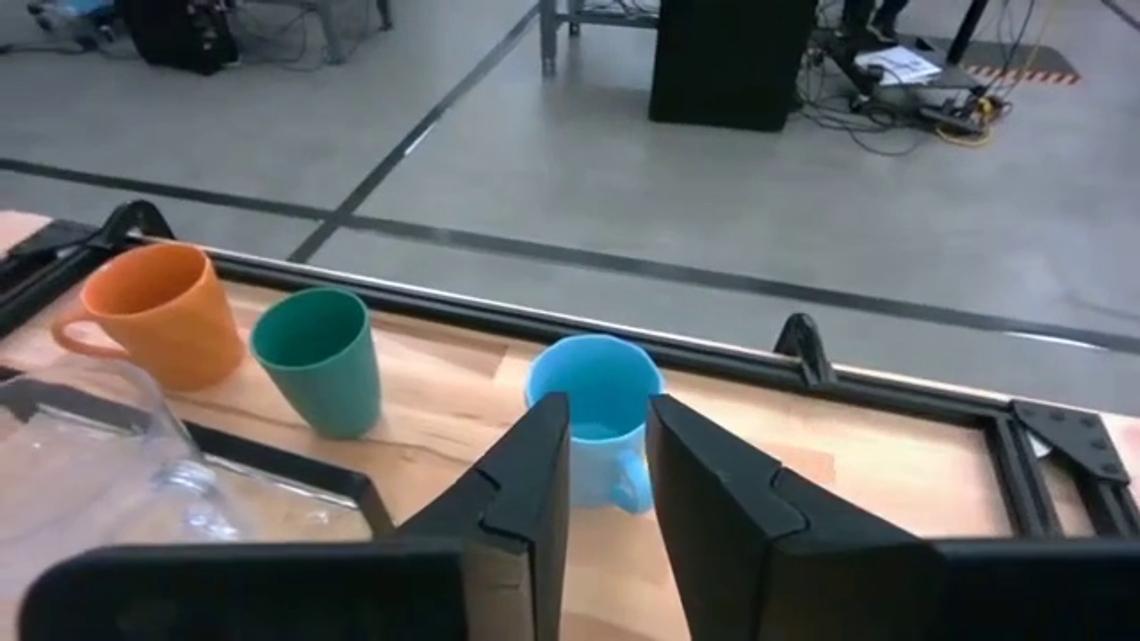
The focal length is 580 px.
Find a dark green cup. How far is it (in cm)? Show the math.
Pixel: (310, 339)
Opposite edges: (287, 300), (376, 420)
Size in the image = sqrt((376 - 287)**2 + (420 - 300)**2) = 149 px
Actual size ~ 11.2 cm
Depth = focal length * actual size / size in the image = 580 * 11.2 / 149 = 43.6 cm
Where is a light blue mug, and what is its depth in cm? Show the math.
Pixel: (595, 367)
Opposite edges: (583, 505), (599, 335)
Size in the image = sqrt((599 - 583)**2 + (505 - 335)**2) = 171 px
Actual size ~ 11.7 cm
Depth = focal length * actual size / size in the image = 580 * 11.7 / 171 = 39.7 cm
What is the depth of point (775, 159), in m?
2.374
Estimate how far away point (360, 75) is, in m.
3.008
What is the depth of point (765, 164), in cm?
234.1
